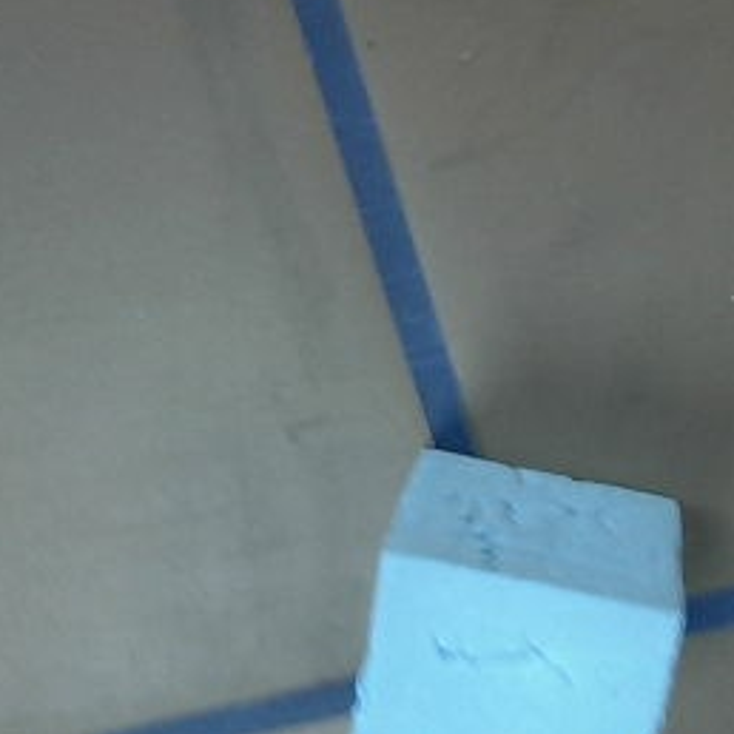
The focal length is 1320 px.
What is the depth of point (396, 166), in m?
0.276
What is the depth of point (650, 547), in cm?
26.7
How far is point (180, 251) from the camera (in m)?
0.283
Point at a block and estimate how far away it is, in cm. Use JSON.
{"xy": [530, 590], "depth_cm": 24.3}
